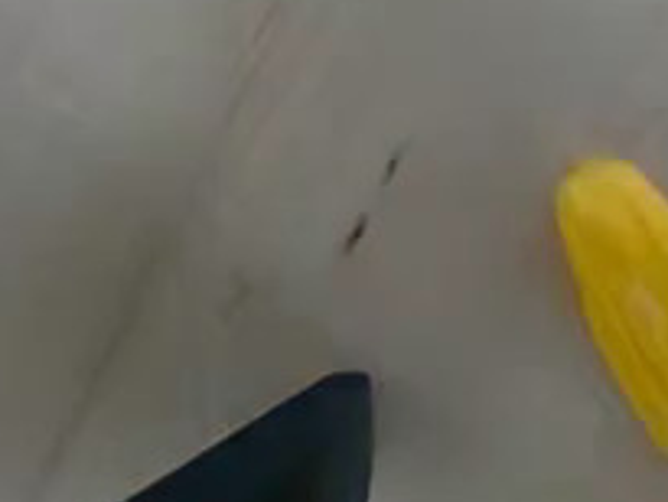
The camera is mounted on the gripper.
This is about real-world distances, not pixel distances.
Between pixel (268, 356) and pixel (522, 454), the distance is 0.030m.
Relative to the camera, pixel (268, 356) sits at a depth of 0.112m.
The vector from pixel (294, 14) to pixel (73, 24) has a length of 0.020m.
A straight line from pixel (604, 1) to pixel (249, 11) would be 0.034m long.
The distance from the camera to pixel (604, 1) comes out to 0.101m.
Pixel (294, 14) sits 0.101m from the camera.
